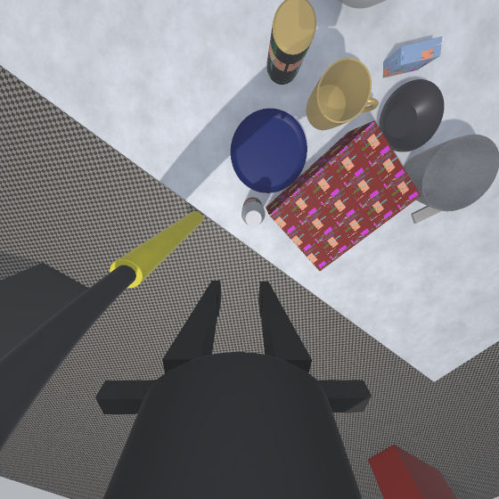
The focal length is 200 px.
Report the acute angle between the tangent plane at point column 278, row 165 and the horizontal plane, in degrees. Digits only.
0
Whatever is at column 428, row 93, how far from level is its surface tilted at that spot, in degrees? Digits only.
48
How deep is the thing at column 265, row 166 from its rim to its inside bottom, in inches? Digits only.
0.4
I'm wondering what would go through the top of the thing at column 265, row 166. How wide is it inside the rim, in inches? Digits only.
6.8
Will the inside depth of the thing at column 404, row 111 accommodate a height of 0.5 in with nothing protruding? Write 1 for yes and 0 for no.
1
